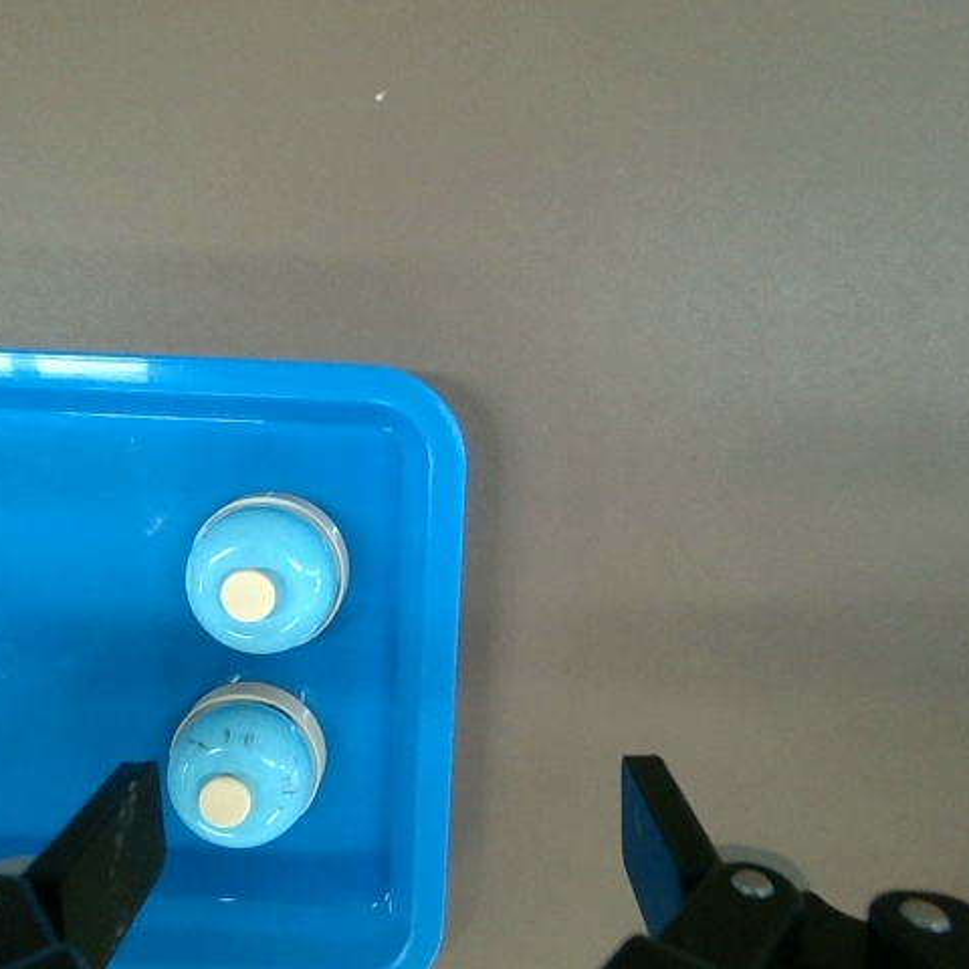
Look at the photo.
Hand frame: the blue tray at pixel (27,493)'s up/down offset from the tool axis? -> Up 3.8 centimetres
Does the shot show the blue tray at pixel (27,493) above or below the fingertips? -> Above
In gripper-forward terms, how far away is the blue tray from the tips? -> About 16.7 centimetres
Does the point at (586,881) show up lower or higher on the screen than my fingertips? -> Lower
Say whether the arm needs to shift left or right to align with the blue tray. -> Left
